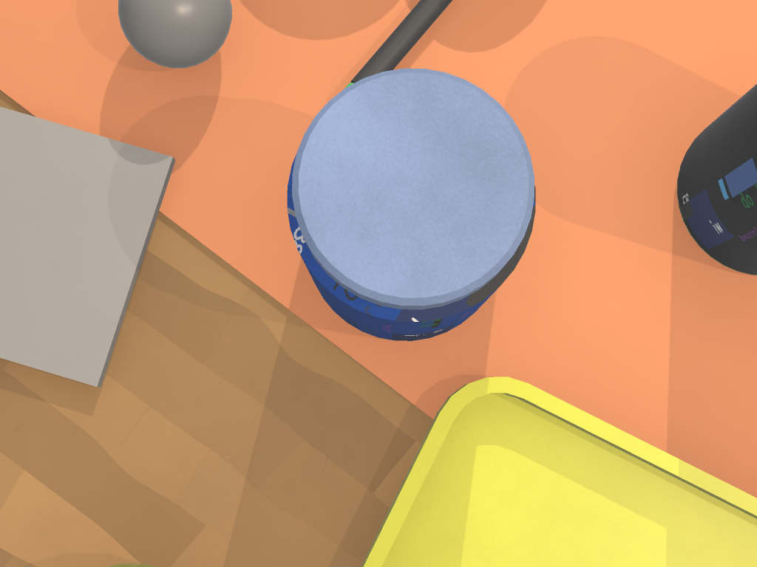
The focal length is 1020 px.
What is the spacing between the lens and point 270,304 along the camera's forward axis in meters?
0.402

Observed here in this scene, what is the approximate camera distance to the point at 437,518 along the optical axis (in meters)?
0.386

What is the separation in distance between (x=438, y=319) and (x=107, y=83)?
0.186 m

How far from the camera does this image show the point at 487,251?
291 mm

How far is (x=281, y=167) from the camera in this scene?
0.406 metres

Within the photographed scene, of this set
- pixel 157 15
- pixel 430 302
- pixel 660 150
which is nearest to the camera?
pixel 430 302

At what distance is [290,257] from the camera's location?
0.402 metres

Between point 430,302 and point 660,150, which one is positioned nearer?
point 430,302

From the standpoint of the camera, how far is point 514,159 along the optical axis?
0.294 meters

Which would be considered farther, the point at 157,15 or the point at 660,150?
the point at 660,150

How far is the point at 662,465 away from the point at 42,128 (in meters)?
0.270

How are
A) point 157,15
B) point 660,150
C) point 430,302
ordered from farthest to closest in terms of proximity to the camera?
point 660,150, point 157,15, point 430,302

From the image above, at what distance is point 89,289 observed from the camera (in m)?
0.395

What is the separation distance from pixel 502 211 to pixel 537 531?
0.149 metres

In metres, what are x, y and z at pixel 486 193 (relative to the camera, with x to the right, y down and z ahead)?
(0.031, -0.026, 0.293)

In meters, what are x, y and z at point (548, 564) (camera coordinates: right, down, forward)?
(0.064, 0.106, 0.384)

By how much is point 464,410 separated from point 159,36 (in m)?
0.180

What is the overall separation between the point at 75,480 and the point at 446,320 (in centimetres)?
16.6

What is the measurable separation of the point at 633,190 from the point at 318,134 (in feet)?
0.528

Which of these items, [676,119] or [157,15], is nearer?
[157,15]

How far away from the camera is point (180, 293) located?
0.402m

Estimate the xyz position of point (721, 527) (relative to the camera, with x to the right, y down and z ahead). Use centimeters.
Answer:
(12.9, 9.2, 38.6)

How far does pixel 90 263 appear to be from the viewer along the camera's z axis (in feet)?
1.299
